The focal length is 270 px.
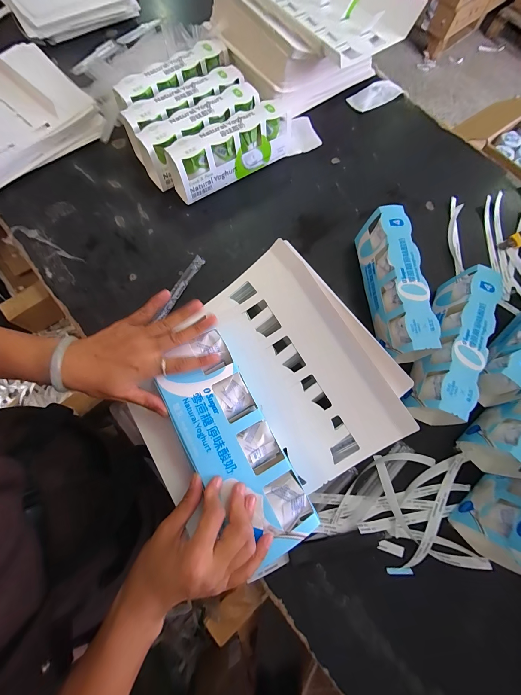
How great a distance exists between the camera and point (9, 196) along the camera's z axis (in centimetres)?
58.9

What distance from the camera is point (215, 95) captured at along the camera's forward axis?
563 millimetres

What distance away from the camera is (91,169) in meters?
0.610

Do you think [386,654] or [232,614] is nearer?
[386,654]

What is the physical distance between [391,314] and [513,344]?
204mm

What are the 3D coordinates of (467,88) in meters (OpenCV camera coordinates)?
(1.371, -1.712, 1.800)

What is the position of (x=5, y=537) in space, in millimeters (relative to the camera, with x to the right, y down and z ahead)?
(-203, 151, 216)

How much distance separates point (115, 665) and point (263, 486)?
190 millimetres

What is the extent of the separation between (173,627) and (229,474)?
114.5 cm

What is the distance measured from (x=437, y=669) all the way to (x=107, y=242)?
2.924 feet

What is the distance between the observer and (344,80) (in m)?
0.676

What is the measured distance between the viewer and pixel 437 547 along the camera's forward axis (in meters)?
0.426

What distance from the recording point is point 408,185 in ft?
2.042

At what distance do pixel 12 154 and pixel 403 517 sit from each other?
1.007 m

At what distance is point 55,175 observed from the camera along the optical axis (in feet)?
1.997

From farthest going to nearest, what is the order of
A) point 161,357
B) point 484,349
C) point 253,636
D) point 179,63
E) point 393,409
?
point 179,63, point 253,636, point 484,349, point 393,409, point 161,357

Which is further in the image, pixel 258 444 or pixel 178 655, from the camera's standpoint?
pixel 178 655

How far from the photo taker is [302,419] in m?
0.374

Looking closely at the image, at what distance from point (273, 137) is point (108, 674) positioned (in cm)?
82.0

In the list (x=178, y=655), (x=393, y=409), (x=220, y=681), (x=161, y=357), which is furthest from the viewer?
(x=178, y=655)

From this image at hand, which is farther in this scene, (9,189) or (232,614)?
(9,189)

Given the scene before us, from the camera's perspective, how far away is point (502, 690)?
0.359m

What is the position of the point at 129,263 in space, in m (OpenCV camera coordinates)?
(-0.262, -0.167, 0.545)
